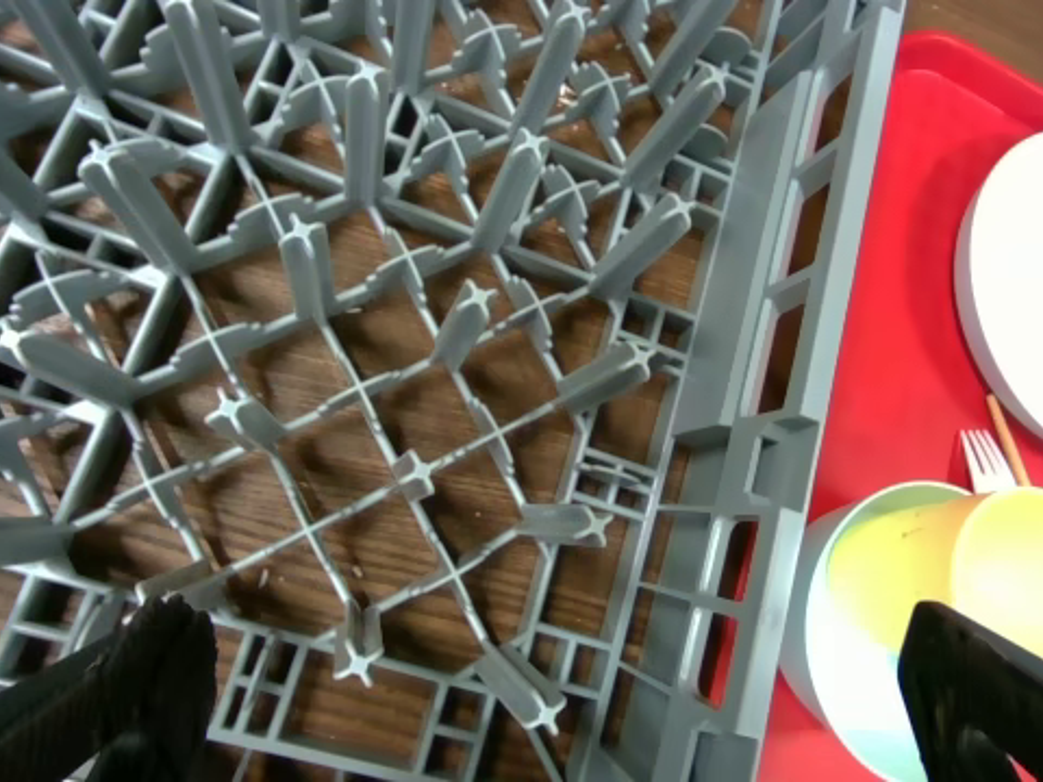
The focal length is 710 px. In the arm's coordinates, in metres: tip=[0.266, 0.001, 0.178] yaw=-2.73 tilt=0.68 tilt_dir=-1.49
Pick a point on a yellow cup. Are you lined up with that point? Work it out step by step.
Yellow cup: at (1002, 555)
Spot straight below the gripper: (429, 564)
Error right in the picture ~ 0.191 m
Error up in the picture ~ 0.007 m
Picture right, in the arm's axes = (cos(yaw), sin(yaw)) = (cos(-2.73), sin(-2.73)) = (-0.916, -0.400)
Picture up, in the arm's axes = (-sin(yaw), cos(yaw)) = (0.400, -0.916)
Move = error right * picture right + error up * picture up = 0.191 * (-0.916, -0.400) + 0.007 * (0.400, -0.916) = (-0.172, -0.083) m
Goal = tip + move = (0.266, 0.001) + (-0.172, -0.083) = (0.094, -0.082) m
Distance to move = sqrt((-0.172)**2 + (-0.083)**2) = 0.191 m
Lined up (within 0.02 m)? 0.191 >= 0.02, so no
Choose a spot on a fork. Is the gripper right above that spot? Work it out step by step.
Fork: at (987, 459)
Spot straight below the gripper: (429, 564)
Error right in the picture ~ 0.273 m
Error up in the picture ~ 0.050 m
Picture right, in the arm's axes = (cos(yaw), sin(yaw)) = (cos(-2.73), sin(-2.73)) = (-0.916, -0.400)
Picture up, in the arm's axes = (-sin(yaw), cos(yaw)) = (0.400, -0.916)
Move = error right * picture right + error up * picture up = 0.273 * (-0.916, -0.400) + 0.050 * (0.400, -0.916) = (-0.230, -0.155) m
Goal = tip + move = (0.266, 0.001) + (-0.230, -0.155) = (0.036, -0.154) m
Distance to move = sqrt((-0.230)**2 + (-0.155)**2) = 0.277 m
Lined up (within 0.02 m)? 0.277 >= 0.02, so no
